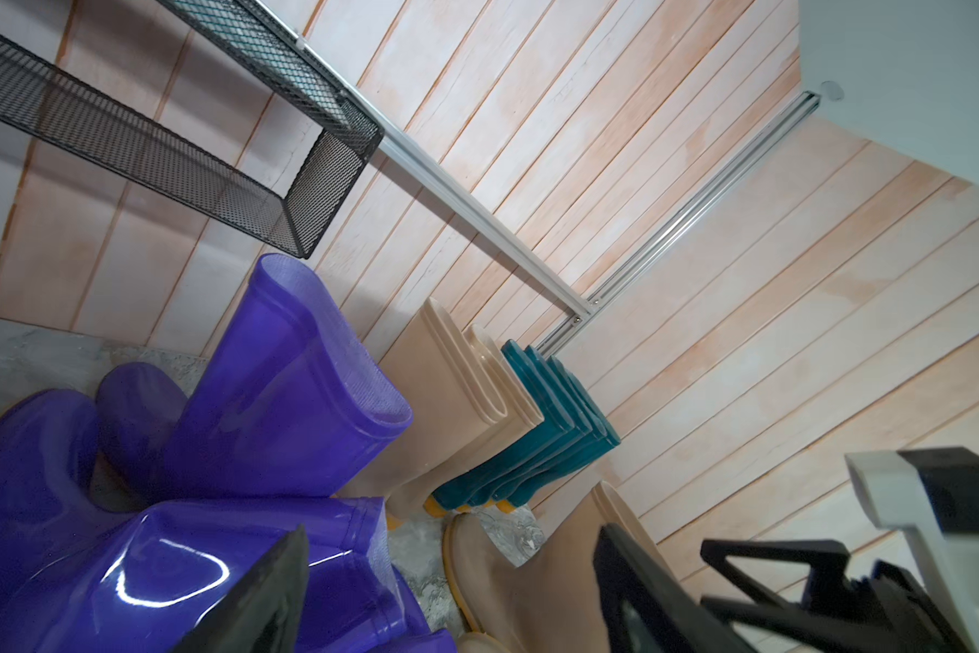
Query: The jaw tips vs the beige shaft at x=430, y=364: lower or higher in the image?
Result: lower
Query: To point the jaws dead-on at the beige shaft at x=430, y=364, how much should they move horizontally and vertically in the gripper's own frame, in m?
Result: 0.024 left, 0.126 down
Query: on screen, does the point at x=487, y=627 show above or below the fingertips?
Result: below
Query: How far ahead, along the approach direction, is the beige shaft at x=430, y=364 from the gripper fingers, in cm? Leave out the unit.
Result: 28.7
